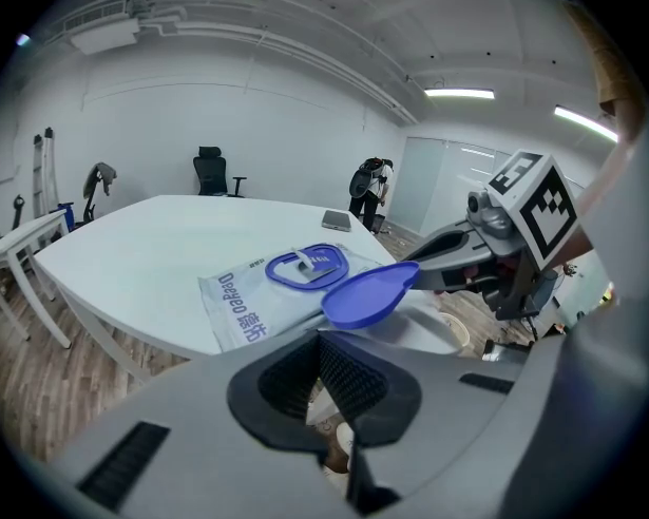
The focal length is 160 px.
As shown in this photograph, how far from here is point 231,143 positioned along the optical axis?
5.983ft

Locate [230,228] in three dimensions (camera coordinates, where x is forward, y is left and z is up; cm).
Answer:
(29.8, 19.5, 6.5)

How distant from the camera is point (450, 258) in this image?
0.123m

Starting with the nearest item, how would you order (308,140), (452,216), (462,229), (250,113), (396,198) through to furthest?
1. (462,229)
2. (250,113)
3. (308,140)
4. (452,216)
5. (396,198)

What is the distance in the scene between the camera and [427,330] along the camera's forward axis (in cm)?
16.6

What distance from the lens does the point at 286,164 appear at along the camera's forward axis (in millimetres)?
2460

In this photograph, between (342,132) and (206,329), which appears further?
(342,132)

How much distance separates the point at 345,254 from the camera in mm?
222

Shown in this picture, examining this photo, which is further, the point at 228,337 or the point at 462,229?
the point at 462,229

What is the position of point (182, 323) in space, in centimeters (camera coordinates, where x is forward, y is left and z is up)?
(10.8, 12.7, -5.8)

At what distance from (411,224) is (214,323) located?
4.554 m

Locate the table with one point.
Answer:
(160, 243)

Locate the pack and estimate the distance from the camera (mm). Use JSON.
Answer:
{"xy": [251, 293], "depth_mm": 143}

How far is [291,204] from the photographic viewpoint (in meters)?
0.585

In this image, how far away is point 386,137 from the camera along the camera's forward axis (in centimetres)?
326.6

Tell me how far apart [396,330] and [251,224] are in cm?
34.2

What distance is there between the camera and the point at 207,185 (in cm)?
173.8

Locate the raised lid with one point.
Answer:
(367, 293)

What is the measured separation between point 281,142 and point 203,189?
56.92 inches

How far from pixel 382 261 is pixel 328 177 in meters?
3.236
